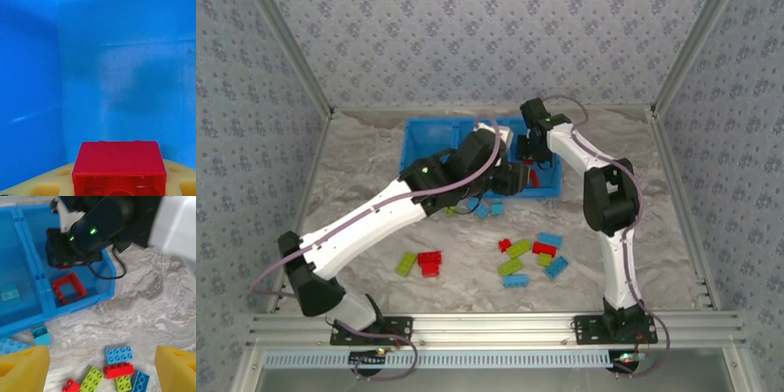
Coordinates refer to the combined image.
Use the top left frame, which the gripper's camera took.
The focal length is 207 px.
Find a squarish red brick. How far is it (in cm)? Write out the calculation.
Position in the image: (119, 169)
Endpoints: (72, 180), (166, 180)
Span in pixels = 166 − 72 = 94 px
Actual span ≈ 3.1 cm
Depth = focal length × actual span ÷ span in pixels = 207 × 3.1 ÷ 94 = 6.8 cm
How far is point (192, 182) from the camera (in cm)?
7.0
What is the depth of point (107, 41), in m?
0.140
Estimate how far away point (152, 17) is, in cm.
13.3
